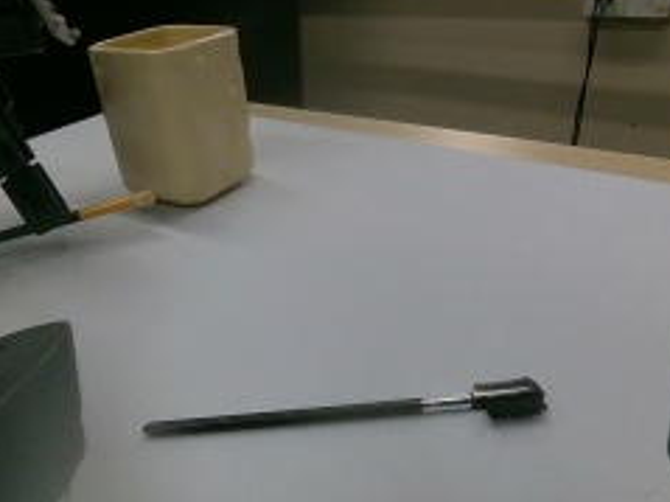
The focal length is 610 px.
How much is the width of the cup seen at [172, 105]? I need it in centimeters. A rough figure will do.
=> About 10 centimeters.
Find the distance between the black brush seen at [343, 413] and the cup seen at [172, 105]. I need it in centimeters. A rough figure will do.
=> About 25 centimeters.
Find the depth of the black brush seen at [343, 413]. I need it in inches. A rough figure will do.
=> About 10 inches.
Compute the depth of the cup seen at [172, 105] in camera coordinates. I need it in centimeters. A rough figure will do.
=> About 40 centimeters.
